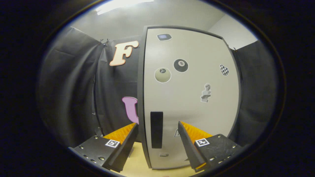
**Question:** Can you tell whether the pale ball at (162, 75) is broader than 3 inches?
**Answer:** Nope

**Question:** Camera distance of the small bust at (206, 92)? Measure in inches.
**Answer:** 8.2 inches

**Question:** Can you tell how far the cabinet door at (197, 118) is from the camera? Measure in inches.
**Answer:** 8.0 inches

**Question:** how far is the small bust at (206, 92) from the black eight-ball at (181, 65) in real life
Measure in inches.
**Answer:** 4.6 inches

